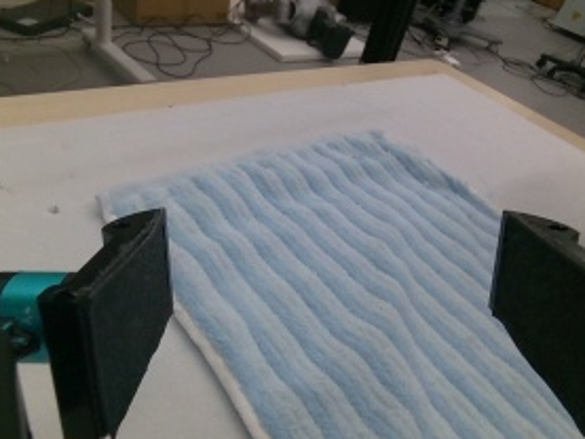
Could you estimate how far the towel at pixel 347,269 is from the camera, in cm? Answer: approx. 27.1 cm
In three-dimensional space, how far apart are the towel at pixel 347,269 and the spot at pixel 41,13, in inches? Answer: approx. 83.6 in
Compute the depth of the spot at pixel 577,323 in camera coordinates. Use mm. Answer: approx. 77 mm
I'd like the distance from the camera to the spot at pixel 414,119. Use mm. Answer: approx. 463 mm
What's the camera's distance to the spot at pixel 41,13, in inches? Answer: approx. 73.7 in
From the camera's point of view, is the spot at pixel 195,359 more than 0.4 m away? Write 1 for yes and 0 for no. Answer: 0
